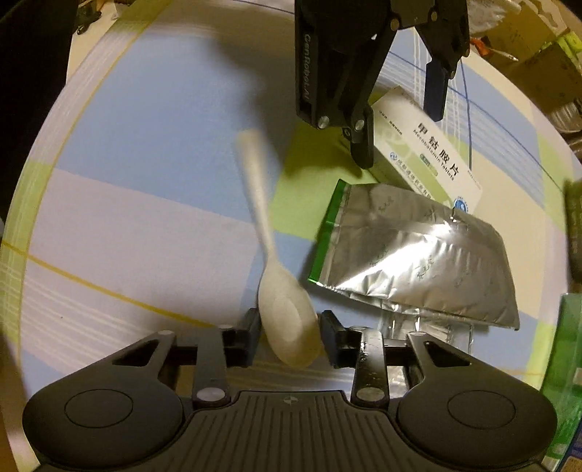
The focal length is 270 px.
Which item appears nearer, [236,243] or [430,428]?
[430,428]

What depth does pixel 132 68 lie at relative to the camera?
0.457 feet

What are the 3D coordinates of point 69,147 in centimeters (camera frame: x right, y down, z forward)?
(-14.4, -6.9, 12.6)

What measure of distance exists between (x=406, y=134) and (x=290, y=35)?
4.83 inches

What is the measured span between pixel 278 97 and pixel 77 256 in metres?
0.158

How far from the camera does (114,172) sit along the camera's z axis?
13.2 cm

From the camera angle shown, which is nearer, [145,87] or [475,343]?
[145,87]

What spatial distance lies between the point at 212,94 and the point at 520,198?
0.297 metres

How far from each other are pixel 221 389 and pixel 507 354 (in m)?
0.264

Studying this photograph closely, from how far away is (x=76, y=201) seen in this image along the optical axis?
12.5 centimetres

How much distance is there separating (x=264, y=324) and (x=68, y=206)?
0.447ft

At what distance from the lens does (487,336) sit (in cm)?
17.8

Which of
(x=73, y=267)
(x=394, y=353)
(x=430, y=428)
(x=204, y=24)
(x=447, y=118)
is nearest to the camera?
(x=430, y=428)

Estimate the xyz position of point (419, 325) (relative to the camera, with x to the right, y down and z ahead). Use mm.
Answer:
(83, 47, 155)

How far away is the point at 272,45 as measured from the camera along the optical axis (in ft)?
0.533

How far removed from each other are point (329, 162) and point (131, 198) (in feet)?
0.385

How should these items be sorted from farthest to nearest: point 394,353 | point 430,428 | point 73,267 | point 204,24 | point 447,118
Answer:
point 447,118 > point 204,24 > point 73,267 > point 394,353 > point 430,428

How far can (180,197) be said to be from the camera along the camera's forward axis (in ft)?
0.455

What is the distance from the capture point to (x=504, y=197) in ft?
0.641

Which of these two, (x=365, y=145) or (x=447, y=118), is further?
(x=447, y=118)

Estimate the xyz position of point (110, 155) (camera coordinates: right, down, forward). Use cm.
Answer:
(-10.8, -5.9, 13.2)

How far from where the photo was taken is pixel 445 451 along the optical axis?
35mm

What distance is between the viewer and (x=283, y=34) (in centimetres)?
16.6
